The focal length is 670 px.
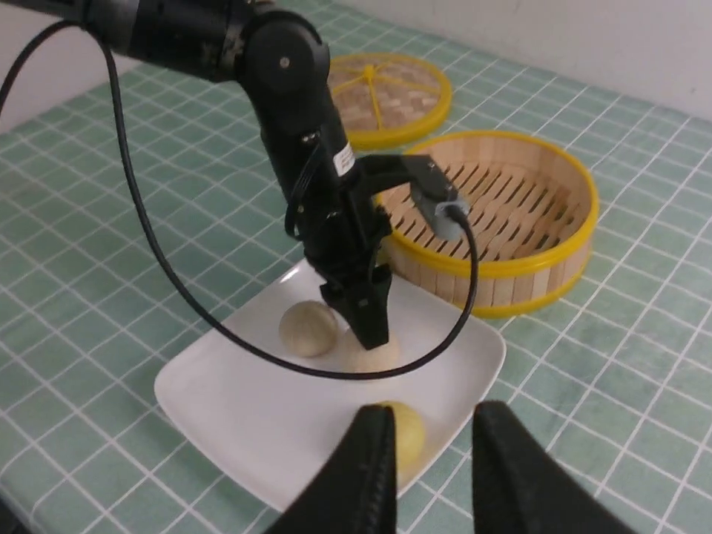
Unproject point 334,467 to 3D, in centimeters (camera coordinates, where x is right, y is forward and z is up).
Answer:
(-0.3, 9.2, -2.8)

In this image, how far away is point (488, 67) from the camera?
103.5 centimetres

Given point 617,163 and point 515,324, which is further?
point 617,163

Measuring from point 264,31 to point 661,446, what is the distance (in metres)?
0.424

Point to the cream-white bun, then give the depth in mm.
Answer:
(382, 357), 580 mm

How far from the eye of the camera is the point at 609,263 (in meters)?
0.681

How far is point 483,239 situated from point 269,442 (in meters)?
0.298

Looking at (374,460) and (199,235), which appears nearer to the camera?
(374,460)

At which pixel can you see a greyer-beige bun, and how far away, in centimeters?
(308, 327), 59.3 centimeters

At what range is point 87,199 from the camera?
2.790 feet

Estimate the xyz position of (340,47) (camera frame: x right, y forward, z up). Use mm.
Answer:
(-24, 1111, 358)

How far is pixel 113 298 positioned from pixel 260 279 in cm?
14.8

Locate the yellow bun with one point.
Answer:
[409,434]

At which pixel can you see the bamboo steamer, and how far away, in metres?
[508, 286], 0.610 metres

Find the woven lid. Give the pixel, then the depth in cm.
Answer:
[382, 96], 92.6 cm

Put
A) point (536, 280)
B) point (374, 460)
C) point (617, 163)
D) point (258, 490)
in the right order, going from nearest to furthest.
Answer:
point (374, 460), point (258, 490), point (536, 280), point (617, 163)

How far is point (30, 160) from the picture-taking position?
0.929 meters

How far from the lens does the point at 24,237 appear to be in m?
0.801

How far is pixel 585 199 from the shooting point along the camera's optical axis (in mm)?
668

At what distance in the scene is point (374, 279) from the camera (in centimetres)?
51.8

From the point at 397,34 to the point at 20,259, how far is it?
0.686m

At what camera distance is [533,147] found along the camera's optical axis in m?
0.737

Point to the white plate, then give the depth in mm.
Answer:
(249, 400), 590 mm
